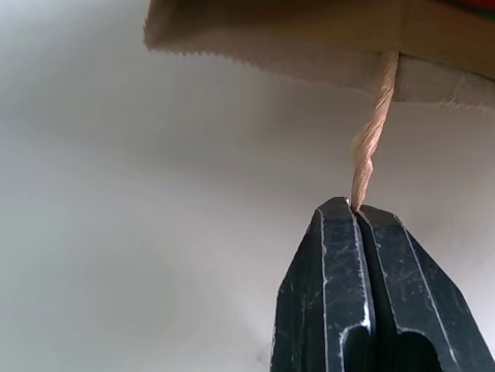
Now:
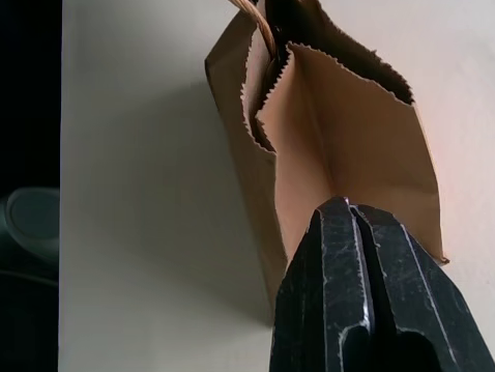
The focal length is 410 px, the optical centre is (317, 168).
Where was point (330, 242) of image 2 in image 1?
on the gripper
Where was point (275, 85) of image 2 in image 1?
moved
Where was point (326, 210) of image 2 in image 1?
on the gripper
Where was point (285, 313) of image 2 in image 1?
on the gripper
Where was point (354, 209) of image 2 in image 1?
on the gripper
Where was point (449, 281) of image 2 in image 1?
on the gripper
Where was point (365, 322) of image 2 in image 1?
on the gripper
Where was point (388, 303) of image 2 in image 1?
on the gripper
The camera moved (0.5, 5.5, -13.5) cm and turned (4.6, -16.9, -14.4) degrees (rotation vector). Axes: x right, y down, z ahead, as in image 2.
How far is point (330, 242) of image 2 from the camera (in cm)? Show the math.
In image 1: it moves with the camera, so can't triangulate
Estimated depth: about 7.1 cm
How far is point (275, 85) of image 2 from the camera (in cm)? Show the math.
In image 1: it moved, so can't triangulate
Estimated depth: about 14.3 cm
